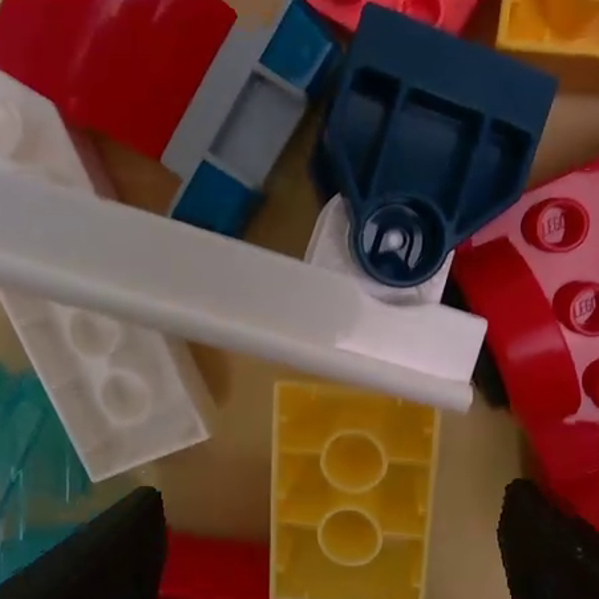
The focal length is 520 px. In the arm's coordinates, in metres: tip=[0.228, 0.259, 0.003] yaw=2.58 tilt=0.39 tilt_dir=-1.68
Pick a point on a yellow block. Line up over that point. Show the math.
Yellow block: at (352, 498)
Spot straight below the gripper: (342, 491)
Offset right in the image ~ 0.002 m
Offset up in the image ~ -0.002 m
Image right, in the arm's axes = (cos(yaw), sin(yaw)) = (cos(2.58), sin(2.58)) = (-0.846, 0.533)
Image up, in the arm's axes = (-sin(yaw), cos(yaw)) = (-0.533, -0.846)
Move = offset right * image right + offset up * image up = 0.002 * (-0.846, 0.533) + (-0.002) * (-0.533, -0.846) = (-0.001, 0.003) m
New position = tip + move = (0.228, 0.259) + (-0.001, 0.003) = (0.227, 0.262) m
Distance to move = sqrt((-0.001)**2 + 0.003**2) = 0.003 m
Lined up to begin with (within 0.02 m)? 0.003 < 0.02, so yes
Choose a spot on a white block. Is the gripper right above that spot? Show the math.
White block: at (94, 359)
Spot straight below the gripper: (342, 491)
Offset right in the image ~ -0.056 m
Offset up in the image ~ 0.025 m
Image right, in the arm's axes = (cos(yaw), sin(yaw)) = (cos(2.58), sin(2.58)) = (-0.846, 0.533)
Image up, in the arm's axes = (-sin(yaw), cos(yaw)) = (-0.533, -0.846)
Move = offset right * image right + offset up * image up = -0.056 * (-0.846, 0.533) + 0.025 * (-0.533, -0.846) = (0.034, -0.051) m
New position = tip + move = (0.228, 0.259) + (0.034, -0.051) = (0.262, 0.208) m
Distance to move = sqrt(0.034**2 + (-0.051)**2) = 0.061 m
Lined up (within 0.02 m)? 0.061 >= 0.02, so no
